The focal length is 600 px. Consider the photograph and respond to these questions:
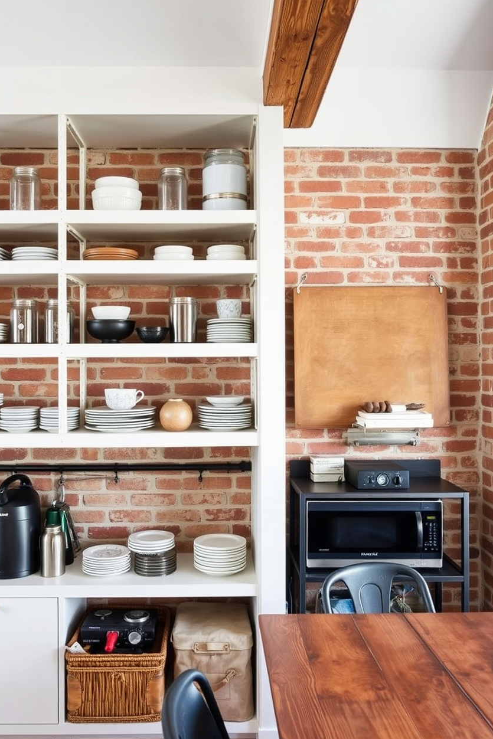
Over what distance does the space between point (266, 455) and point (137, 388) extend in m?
0.77

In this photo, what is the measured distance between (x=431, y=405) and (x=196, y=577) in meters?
1.31

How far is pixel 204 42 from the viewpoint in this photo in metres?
2.26

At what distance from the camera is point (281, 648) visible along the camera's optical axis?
62.6 inches

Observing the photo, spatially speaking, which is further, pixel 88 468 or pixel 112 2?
pixel 88 468

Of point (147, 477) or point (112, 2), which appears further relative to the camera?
point (147, 477)

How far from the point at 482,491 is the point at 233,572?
49.0 inches

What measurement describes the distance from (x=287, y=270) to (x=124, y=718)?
6.59ft

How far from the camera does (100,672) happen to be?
2326mm

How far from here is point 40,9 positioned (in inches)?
83.4

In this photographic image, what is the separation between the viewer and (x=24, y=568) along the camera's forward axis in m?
2.47

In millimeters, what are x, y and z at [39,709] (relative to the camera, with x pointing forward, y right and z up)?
(2346, -813, -1337)

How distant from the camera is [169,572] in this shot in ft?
8.25

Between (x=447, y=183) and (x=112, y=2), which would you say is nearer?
(x=112, y=2)

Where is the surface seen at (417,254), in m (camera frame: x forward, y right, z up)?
(2.84, 0.81, 0.55)

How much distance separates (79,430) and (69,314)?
49cm

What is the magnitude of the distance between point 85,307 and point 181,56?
116cm

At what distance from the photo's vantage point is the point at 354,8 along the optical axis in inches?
64.7

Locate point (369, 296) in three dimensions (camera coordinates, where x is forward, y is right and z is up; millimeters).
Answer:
(2803, 575, 346)

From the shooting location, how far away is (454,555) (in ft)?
9.41

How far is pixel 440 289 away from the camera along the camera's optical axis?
281cm
